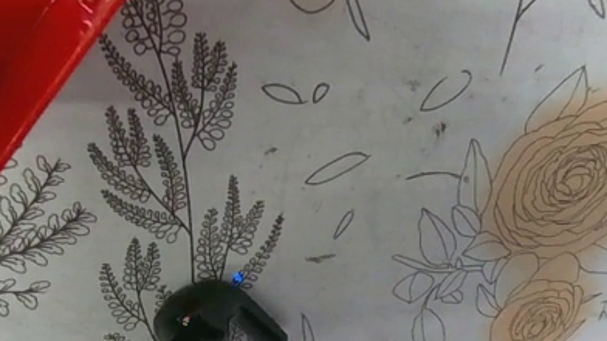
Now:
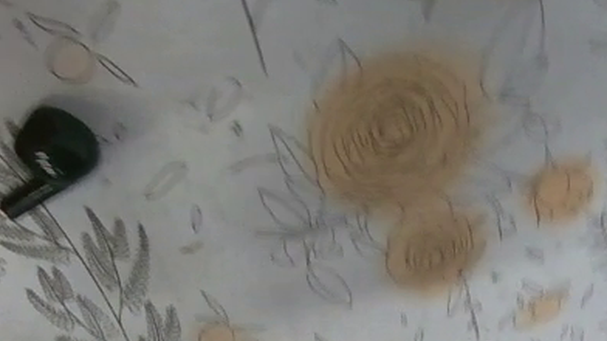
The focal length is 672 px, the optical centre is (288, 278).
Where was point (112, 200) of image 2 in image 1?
[265, 176]
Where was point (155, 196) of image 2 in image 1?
[316, 184]
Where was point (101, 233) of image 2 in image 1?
[232, 214]
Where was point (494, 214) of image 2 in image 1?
out of view
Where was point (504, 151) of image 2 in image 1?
out of view
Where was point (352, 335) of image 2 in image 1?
out of view
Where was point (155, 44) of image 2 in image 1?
out of view
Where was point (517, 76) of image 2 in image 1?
out of view
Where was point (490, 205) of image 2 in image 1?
out of view
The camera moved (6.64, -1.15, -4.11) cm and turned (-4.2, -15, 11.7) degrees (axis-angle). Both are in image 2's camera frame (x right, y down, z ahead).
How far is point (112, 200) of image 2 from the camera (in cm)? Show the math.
Match in image 1: (265, 176)
Lens distortion: small
Corrected for the turn = (265, 176) rotated by (4.2, 15, -11.7) degrees = (417, 111)
Disparity in x = 417 − 112 = 305 px
Pixels from centre = 417 − 288 = 129 px
Depth = (focal length × move right − pixels from centre × move ahead) ÷ disparity = (672 × 6.64 − 129 × (-4.11)) ÷ 305 = (4462.08 − (-530.19)) ÷ 305 = 4992.27 ÷ 305 = 16.4 cm
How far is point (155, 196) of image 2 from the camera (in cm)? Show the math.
Match in image 1: (316, 184)
Lens distortion: small
Corrected for the turn = (316, 184) rotated by (4.2, 15, -11.7) degrees = (472, 105)
Disparity in x = 472 − 155 = 317 px
Pixels from centre = 472 − 288 = 184 px
Depth = (focal length × move right − pixels from centre × move ahead) ÷ disparity = (672 × 6.64 − 184 × (-4.11)) ÷ 317 = (4462.08 − (-756.24)) ÷ 317 = 5218.32 ÷ 317 = 16.5 cm
